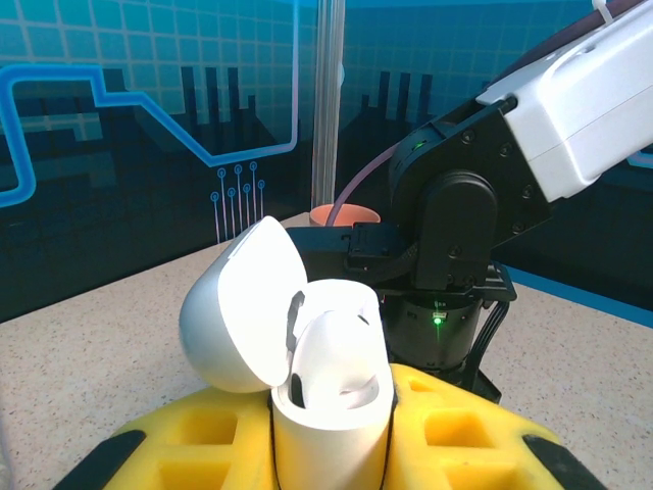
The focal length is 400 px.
What's the camera depth reading for pixel (x=551, y=359)? A rough figure will do. Tell me briefly. Answer: It's about 47 cm away.
I want to know how far pixel (x=387, y=383) is from the camera. A rough figure will do. Tell me briefly. Answer: Around 7 cm.
Quick sanity check: pixel (x=40, y=345) more than 90 cm out from the camera? True or false? Answer: false
If I'm looking through this camera, how far away is pixel (x=630, y=85)? A rough figure will do. Tell me briefly. Answer: Pixel (x=630, y=85) sits about 16 cm away.
is the camera less than 40 cm away from pixel (x=202, y=238)
True or false? Answer: false
How far is it from pixel (x=387, y=383) over to pixel (x=383, y=197)? A rough figure will do. Tell me briefly. Answer: 78 cm
What is the depth value of pixel (x=284, y=471)? A rough figure will do. Tell me briefly. Answer: Looks like 7 cm.
